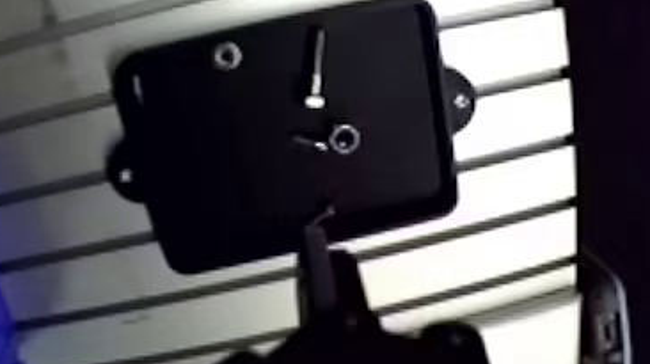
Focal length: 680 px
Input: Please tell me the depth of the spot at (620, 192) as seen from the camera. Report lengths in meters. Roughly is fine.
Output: Approximately 1.59 metres.
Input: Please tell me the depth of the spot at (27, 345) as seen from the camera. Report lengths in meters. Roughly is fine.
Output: Approximately 0.47 metres.
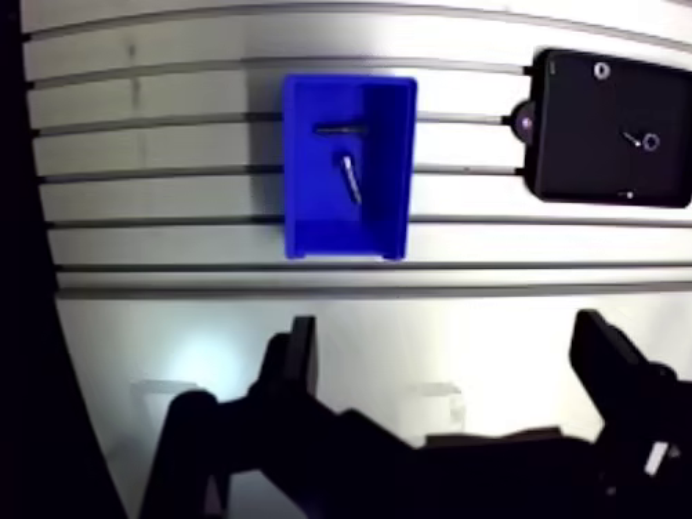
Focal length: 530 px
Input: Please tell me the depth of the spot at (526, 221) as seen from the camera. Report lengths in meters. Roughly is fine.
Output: Approximately 0.52 metres.
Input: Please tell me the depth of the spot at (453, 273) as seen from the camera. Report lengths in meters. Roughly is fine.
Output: Approximately 0.54 metres.
